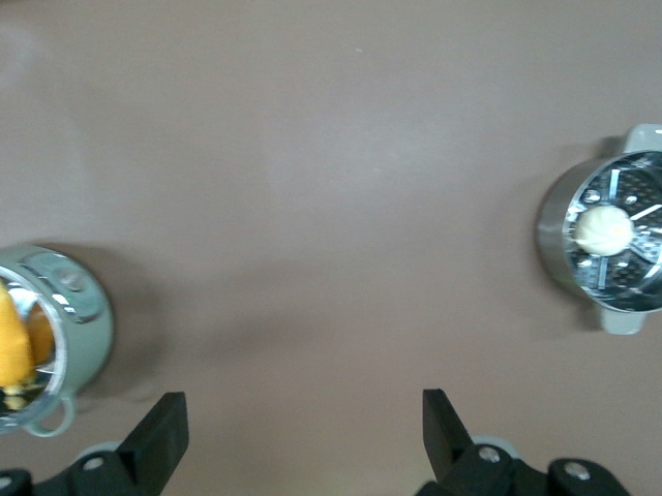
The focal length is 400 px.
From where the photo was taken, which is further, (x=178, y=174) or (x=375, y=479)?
(x=375, y=479)

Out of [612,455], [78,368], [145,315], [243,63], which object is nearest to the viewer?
[78,368]

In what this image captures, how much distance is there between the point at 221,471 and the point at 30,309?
39.8 cm

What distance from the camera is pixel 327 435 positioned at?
26.59 inches

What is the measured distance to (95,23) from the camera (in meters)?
0.591

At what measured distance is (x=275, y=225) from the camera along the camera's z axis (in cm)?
63.2

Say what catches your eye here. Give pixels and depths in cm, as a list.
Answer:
- pot [88, 321]: 55.9 cm
- corn [12, 346]: 52.3 cm

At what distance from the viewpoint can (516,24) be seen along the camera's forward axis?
23.63 inches

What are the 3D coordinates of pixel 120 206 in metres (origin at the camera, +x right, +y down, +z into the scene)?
(-0.334, -0.068, 0.624)

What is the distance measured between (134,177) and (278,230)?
238mm

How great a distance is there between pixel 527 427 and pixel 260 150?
0.642m

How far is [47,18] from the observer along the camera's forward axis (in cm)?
58.9

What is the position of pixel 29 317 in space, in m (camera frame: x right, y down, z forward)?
(-0.425, 0.095, 0.553)

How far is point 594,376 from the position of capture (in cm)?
67.2

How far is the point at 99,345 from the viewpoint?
588mm

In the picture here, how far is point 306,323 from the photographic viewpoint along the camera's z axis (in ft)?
2.138

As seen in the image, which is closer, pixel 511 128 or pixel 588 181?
pixel 588 181

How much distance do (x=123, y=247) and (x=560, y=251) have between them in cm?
67.0
